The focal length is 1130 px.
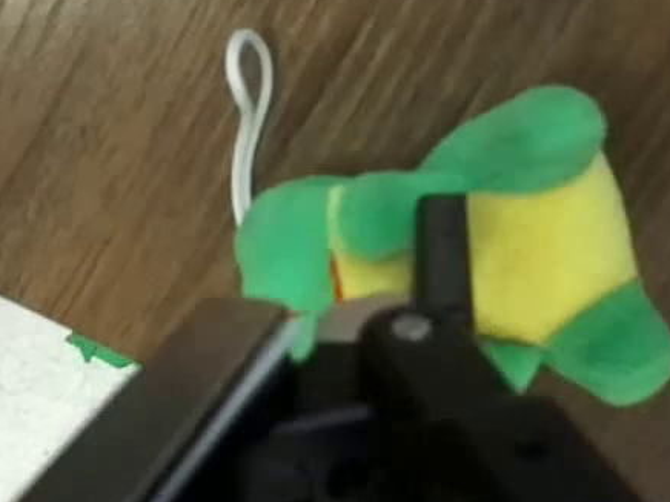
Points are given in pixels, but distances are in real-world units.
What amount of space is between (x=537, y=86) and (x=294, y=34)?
42 mm

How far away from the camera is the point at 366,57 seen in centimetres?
18.8

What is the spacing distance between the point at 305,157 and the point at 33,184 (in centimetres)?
4.6

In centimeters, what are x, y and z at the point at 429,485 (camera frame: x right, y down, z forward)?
(0.9, 2.2, 10.9)

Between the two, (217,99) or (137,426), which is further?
(217,99)

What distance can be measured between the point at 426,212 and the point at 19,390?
2.851 ft

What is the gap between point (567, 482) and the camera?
0.092m

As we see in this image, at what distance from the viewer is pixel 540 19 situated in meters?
0.185

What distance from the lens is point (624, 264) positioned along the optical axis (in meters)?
0.169

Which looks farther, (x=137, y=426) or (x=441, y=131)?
(x=441, y=131)

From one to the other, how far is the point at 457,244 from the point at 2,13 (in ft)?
0.295

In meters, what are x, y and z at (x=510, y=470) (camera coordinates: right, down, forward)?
(0.015, 0.018, 0.093)

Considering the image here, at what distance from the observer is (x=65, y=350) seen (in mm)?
964

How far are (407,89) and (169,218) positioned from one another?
4.7 centimetres

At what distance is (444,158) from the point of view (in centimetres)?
17.3

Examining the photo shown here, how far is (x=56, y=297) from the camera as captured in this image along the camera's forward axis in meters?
0.204

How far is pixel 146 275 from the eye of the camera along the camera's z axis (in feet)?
0.662

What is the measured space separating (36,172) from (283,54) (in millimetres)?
46

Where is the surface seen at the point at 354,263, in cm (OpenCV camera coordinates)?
(0.3, 0.2, 16.6)

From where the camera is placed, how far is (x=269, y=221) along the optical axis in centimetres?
17.5
